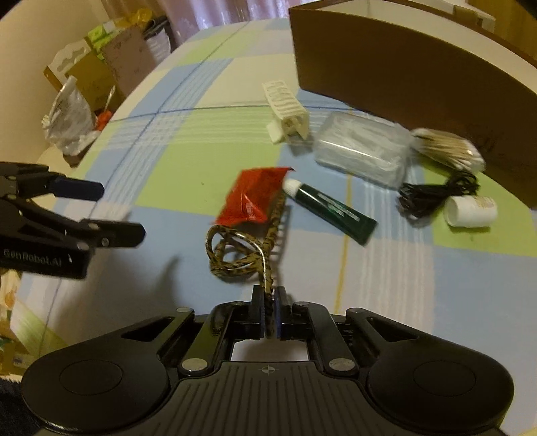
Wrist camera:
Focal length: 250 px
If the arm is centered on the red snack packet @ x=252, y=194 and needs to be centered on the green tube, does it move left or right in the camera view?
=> Right.
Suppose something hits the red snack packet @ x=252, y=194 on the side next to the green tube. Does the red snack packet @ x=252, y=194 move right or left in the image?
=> Left.
